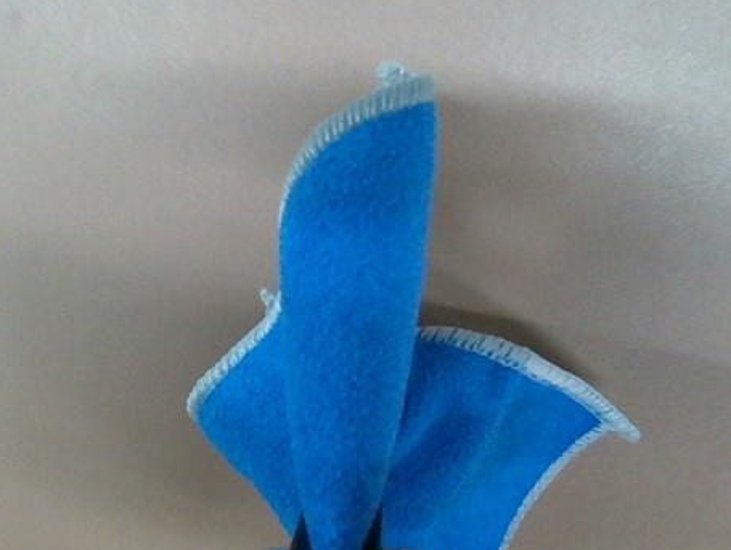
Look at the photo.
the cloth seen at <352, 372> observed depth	13 cm
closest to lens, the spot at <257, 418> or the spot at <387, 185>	the spot at <387, 185>
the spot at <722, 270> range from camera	22 cm
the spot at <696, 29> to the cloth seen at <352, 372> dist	17 cm
